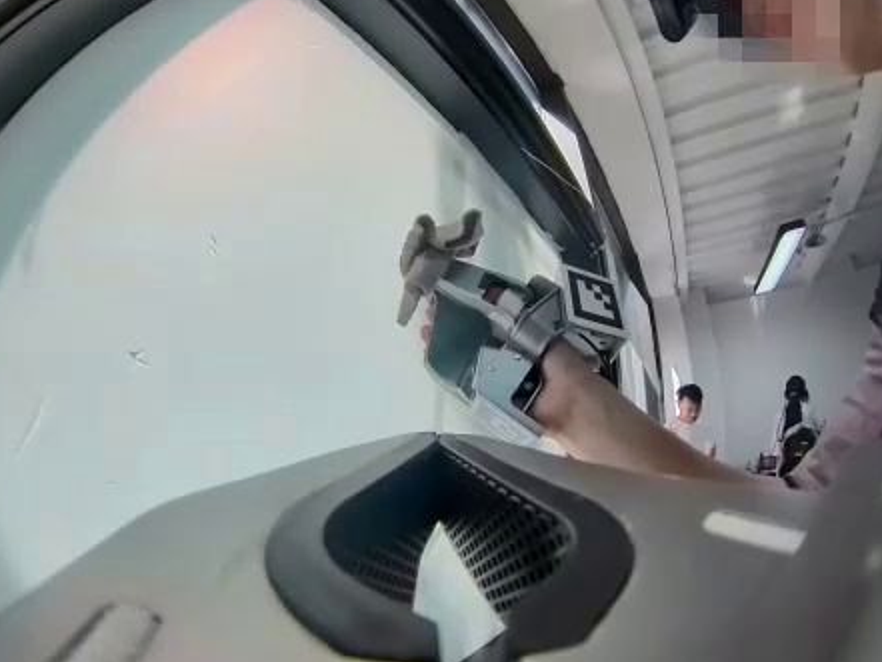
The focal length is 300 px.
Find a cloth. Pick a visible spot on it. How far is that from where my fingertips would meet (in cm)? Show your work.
Where the fingertips would meet: at (444, 427), depth ≈ 11.0 cm
Cloth: at (429, 255), depth ≈ 24.9 cm
Forward = object depth − fingertip depth = 24.9 − 11.0 = 13.9 cm
Right of the fingertips ≈ -0.4 cm
Down from the fingertips ≈ -8.1 cm
Total distance = √(forward² + right² + down²) = √(13.9² + (-0.4)² + (-8.1)²) = 16.1 cm
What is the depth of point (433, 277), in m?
0.250
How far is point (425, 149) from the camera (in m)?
0.383
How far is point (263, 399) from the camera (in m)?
0.183
